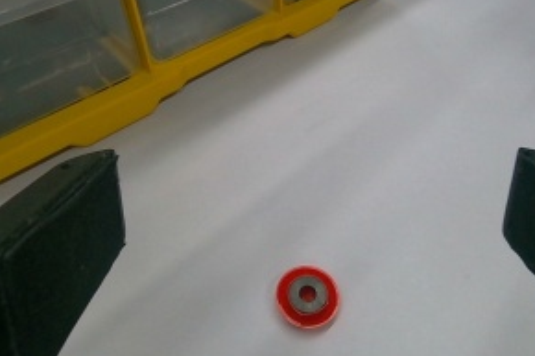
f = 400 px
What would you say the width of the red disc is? It measures about 1.1 inches.
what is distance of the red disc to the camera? Roughly 7.4 inches.
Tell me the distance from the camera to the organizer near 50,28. That's 8.5 inches.
